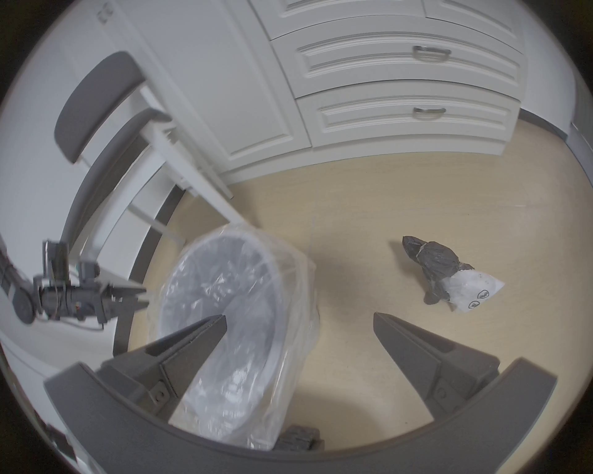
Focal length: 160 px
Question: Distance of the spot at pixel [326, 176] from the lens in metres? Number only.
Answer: 0.551

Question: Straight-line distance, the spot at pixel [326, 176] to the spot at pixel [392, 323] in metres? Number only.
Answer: 0.550

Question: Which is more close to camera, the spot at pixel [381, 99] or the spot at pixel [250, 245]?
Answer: spot at pixel [250, 245]

